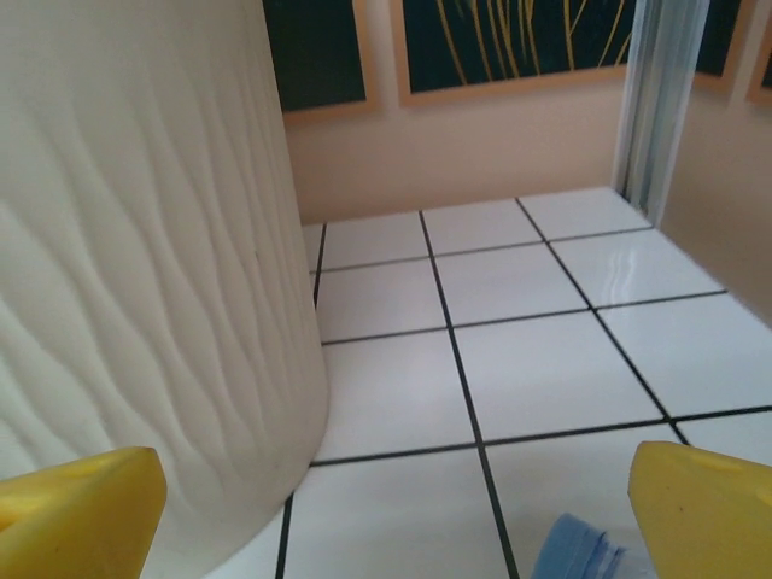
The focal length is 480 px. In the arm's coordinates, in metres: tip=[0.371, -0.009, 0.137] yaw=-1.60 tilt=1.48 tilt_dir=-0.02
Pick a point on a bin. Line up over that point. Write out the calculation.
Bin: pixel (145, 241)
Going straight down, the gripper lands: below the image
Offset right in the image ≈ -0.068 m
Offset up in the image ≈ 0.060 m
Image right, in the arm's axes = (cos(yaw), sin(yaw)) = (cos(-1.60), sin(-1.60)) = (-0.029, -1.000)
Image up, in the arm's axes = (-sin(yaw), cos(yaw)) = (1.000, -0.029)
Move = offset right * image right + offset up * image up = -0.068 * (-0.029, -1.000) + 0.060 * (1.000, -0.029) = (0.062, 0.066) m
Goal = tip + move = (0.371, -0.009) + (0.062, 0.066) = (0.433, 0.057) m
Distance to move = sqrt(0.062^2 + 0.066^2) = 0.091 m
Lined up to begin with (within 0.02 m)? 0.091 >= 0.02, so no
